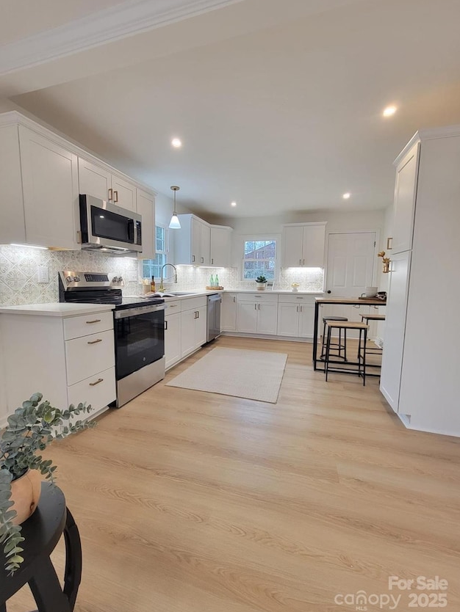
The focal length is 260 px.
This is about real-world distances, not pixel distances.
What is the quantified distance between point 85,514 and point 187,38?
2582 mm

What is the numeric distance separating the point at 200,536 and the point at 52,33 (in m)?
2.89

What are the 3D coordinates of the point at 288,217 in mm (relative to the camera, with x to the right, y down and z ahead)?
(1240, -1882, 5612)

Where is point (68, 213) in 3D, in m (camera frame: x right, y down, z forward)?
(-1.38, -0.79, 2.25)

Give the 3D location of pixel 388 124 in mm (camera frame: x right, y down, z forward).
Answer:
(1430, -1643, 2390)

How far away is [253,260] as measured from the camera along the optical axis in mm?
5925

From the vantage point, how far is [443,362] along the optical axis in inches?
81.2

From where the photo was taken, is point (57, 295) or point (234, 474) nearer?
point (234, 474)

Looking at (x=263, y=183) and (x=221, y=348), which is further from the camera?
(x=221, y=348)

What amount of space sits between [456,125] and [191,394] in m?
3.10

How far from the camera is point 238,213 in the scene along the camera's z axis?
5.63 metres

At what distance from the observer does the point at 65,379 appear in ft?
6.30

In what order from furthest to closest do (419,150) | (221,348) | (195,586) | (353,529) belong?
1. (221,348)
2. (419,150)
3. (353,529)
4. (195,586)

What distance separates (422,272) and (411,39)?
1.45 metres

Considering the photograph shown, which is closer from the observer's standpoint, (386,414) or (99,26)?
(99,26)

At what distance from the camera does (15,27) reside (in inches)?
60.8

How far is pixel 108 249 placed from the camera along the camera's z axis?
9.26 feet

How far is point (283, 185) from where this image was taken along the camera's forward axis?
395 centimetres

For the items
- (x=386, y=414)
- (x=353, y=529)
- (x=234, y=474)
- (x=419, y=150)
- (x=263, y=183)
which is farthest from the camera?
(x=263, y=183)

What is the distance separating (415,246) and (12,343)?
3.22 m

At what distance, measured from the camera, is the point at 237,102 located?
6.90ft

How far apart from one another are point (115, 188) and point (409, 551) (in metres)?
3.47

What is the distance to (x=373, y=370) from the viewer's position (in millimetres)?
3585
